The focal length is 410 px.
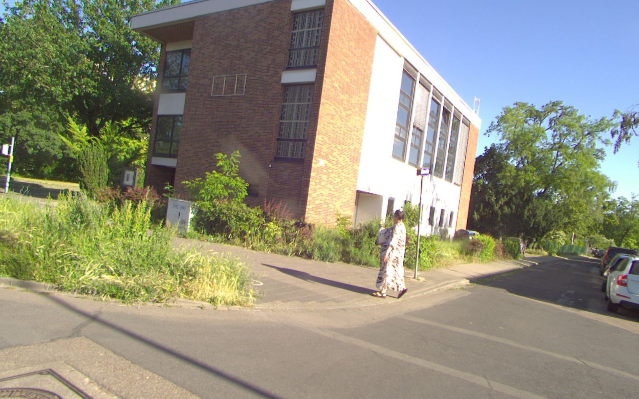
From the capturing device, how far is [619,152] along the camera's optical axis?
2280cm

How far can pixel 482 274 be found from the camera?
1460 centimetres

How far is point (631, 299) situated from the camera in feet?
30.3

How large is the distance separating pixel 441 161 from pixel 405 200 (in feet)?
20.6

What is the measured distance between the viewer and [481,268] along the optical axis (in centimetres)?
1680

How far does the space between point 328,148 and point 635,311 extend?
11223 millimetres

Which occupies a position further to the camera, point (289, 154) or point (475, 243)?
point (475, 243)

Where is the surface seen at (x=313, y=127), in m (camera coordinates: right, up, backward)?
(-0.23, 2.67, -15.95)

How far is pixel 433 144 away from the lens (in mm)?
26520

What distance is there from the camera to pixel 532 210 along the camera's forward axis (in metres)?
41.5

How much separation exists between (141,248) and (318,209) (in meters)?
10.2

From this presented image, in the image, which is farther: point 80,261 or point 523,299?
point 523,299

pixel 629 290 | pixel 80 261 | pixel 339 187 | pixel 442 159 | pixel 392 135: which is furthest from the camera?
pixel 442 159

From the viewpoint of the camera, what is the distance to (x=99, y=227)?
6.34 meters

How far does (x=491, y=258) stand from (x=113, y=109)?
77.7ft

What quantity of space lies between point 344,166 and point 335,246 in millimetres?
6556

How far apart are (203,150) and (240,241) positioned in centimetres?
855

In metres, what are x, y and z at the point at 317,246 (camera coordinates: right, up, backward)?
(-0.04, -1.26, -11.46)

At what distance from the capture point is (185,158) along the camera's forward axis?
66.1ft

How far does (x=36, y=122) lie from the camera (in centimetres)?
4842

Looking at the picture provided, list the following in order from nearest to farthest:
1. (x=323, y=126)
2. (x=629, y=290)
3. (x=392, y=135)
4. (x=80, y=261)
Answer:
(x=80, y=261) < (x=629, y=290) < (x=323, y=126) < (x=392, y=135)

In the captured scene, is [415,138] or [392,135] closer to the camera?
[392,135]

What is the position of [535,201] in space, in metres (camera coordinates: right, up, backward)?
(22.53, -0.20, -41.93)
